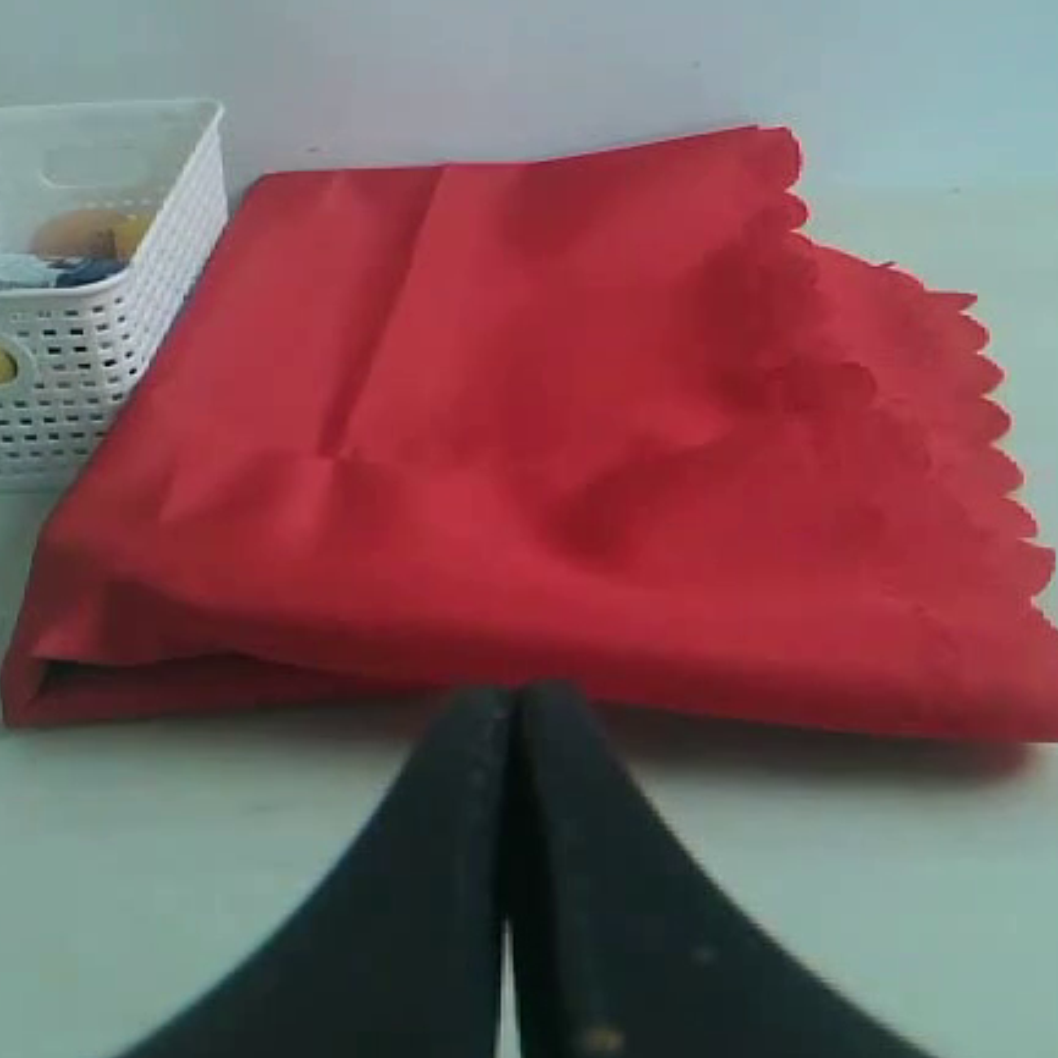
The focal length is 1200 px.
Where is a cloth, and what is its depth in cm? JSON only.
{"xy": [485, 421], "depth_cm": 48.0}
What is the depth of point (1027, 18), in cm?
62.5
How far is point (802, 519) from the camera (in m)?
0.39
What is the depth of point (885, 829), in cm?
32.6
